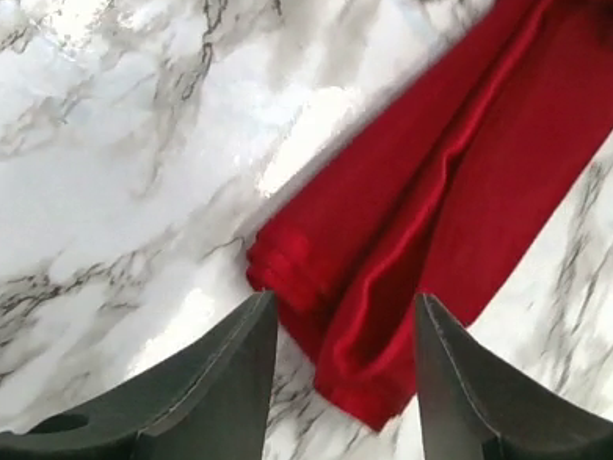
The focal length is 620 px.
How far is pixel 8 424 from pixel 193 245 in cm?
7.7

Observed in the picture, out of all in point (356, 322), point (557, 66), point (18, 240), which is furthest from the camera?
point (557, 66)

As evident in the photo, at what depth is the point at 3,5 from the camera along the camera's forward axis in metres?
0.185

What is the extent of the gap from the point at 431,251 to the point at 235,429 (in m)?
0.147

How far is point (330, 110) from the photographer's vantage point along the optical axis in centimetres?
23.1

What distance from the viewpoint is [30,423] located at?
0.647 feet

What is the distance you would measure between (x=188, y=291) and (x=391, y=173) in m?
0.086

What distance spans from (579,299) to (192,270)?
7.76 inches

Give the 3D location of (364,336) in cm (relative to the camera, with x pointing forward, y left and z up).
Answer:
(21.6, -2.1, -3.8)

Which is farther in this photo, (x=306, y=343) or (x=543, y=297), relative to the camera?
(x=543, y=297)

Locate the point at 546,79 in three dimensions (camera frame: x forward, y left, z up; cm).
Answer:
(25.9, -10.5, 6.6)

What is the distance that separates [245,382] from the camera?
0.354ft

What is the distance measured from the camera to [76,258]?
0.199 meters

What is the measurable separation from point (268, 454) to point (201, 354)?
0.464 feet

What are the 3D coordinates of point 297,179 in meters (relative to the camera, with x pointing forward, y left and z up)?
(0.228, 0.003, 0.018)

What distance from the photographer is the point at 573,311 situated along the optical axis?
0.297 metres

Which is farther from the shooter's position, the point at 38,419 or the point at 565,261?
the point at 565,261

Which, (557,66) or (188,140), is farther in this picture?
(557,66)

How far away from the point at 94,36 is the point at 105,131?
0.094ft

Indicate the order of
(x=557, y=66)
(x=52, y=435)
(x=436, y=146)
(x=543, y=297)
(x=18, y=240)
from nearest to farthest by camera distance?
(x=52, y=435), (x=18, y=240), (x=436, y=146), (x=557, y=66), (x=543, y=297)

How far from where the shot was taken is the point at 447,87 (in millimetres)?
241

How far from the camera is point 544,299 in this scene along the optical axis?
28.8 cm

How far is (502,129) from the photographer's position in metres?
0.249
